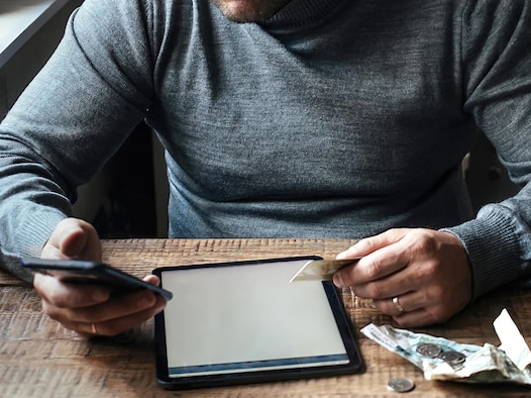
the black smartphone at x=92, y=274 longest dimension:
0.4 ft.
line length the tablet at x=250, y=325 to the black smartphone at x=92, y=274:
0.6 ft.
